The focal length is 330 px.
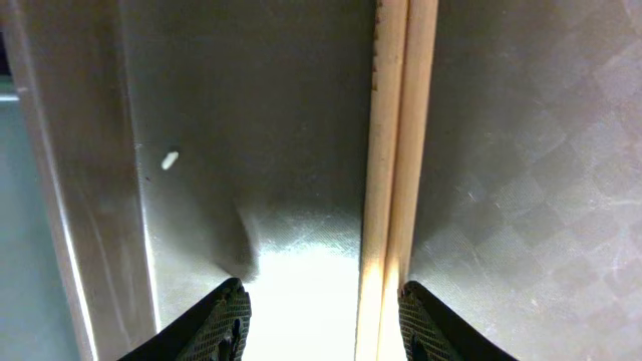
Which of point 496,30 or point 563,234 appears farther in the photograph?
point 563,234

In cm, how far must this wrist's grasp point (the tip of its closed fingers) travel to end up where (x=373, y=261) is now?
2.0

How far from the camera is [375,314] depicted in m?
0.108

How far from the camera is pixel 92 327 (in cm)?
9.3

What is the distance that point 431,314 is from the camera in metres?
0.072

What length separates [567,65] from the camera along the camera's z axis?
0.082 m

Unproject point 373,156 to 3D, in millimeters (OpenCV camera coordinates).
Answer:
(14, -7, 89)

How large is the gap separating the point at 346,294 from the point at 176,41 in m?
0.087

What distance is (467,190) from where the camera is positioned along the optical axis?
9.3 cm

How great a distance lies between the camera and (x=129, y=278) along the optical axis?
99 millimetres

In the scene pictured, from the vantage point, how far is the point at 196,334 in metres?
0.063

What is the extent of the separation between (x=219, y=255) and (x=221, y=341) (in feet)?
0.092

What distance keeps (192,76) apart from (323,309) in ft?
0.265

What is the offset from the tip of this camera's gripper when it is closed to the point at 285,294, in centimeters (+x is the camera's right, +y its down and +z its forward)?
(-1.1, 0.3, 1.0)

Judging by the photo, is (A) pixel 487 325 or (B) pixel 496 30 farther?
(A) pixel 487 325

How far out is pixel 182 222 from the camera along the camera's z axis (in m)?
0.096

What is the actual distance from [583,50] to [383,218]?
66mm

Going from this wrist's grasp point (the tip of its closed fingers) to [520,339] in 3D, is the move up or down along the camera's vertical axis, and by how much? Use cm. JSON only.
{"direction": "down", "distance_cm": 2.2}

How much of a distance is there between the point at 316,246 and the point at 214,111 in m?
0.048

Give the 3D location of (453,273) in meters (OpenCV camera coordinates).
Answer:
(0.041, 0.029, 0.103)

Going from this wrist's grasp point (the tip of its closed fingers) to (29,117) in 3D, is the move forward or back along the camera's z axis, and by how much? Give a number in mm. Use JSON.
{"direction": "back", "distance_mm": 22}

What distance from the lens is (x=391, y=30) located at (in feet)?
0.256

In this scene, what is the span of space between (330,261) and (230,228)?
0.105ft

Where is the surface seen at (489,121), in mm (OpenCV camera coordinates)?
(44, -16, 86)
